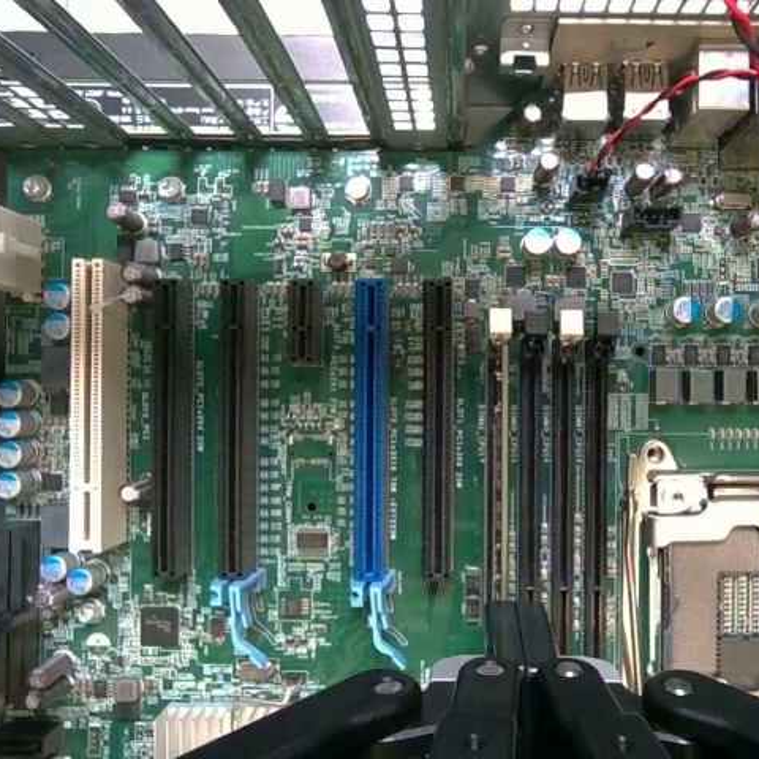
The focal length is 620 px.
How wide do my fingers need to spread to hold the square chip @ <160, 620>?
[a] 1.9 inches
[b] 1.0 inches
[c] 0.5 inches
[c] 0.5 inches
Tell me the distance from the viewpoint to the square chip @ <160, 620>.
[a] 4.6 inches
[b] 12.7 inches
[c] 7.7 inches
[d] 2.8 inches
[c] 7.7 inches
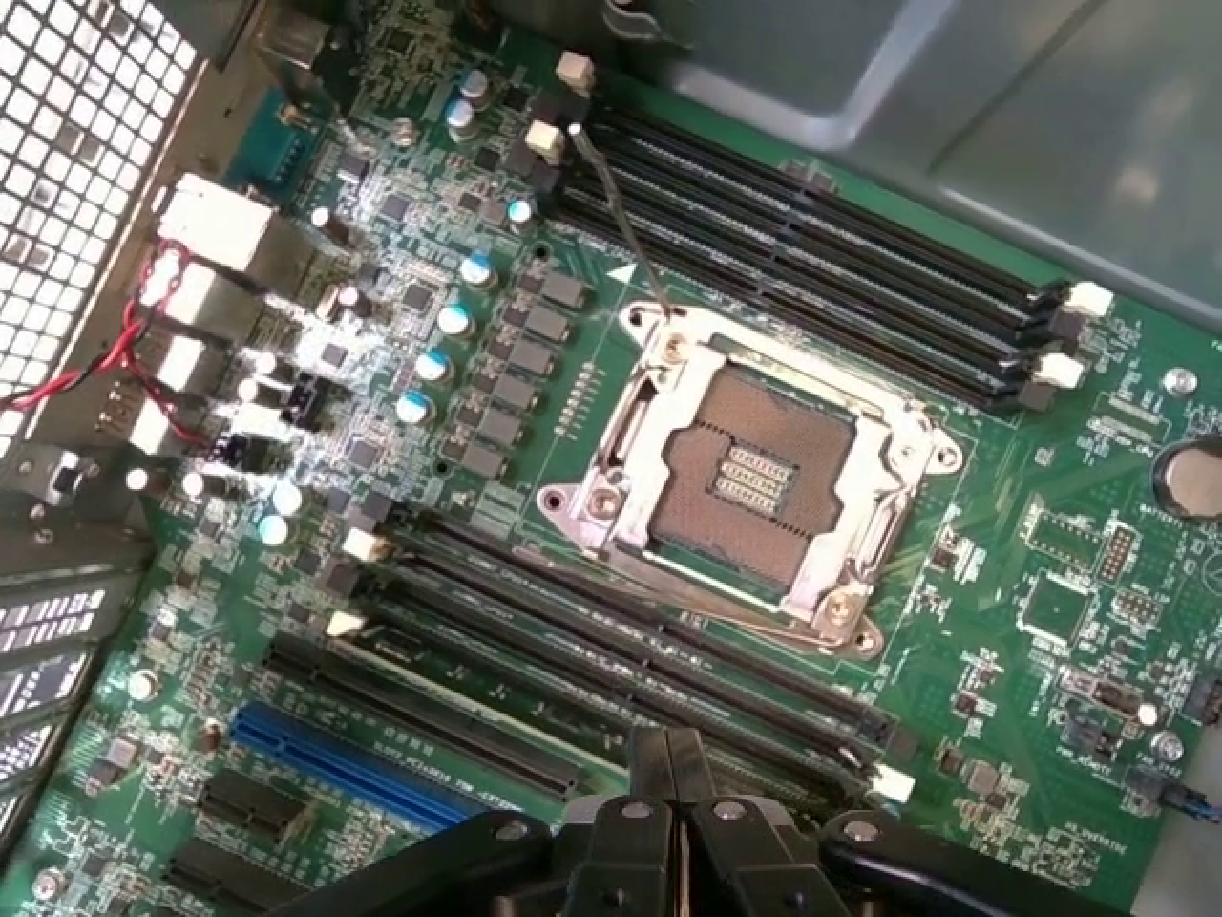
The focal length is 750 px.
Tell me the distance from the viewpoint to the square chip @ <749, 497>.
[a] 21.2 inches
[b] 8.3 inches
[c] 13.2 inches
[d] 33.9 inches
[b] 8.3 inches
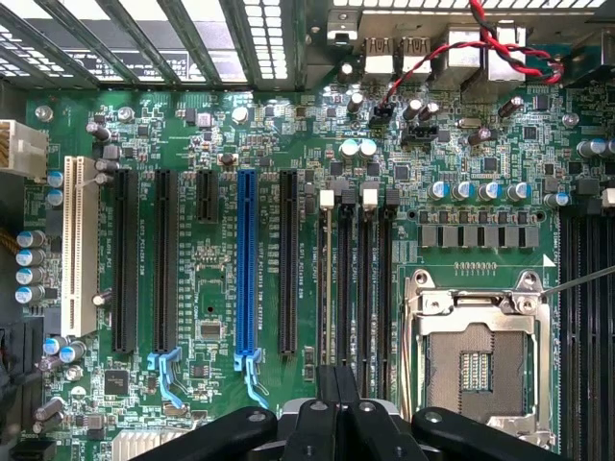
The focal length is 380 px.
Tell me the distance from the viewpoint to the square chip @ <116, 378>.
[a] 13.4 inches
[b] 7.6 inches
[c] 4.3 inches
[b] 7.6 inches
